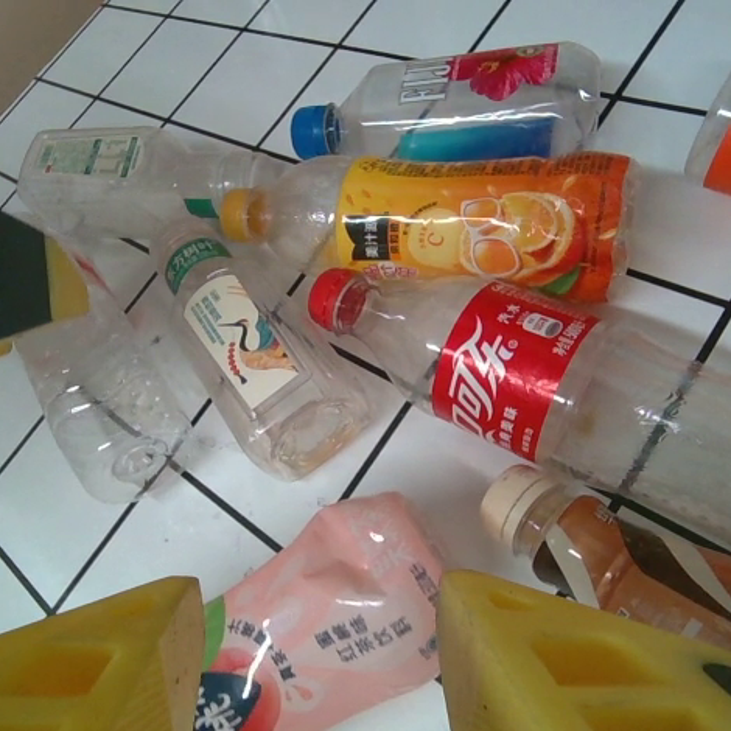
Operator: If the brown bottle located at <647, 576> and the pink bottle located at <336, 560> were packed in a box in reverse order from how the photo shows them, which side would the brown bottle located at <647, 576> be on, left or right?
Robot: left
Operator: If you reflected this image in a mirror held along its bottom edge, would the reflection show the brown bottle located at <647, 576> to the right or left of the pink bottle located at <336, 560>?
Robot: right
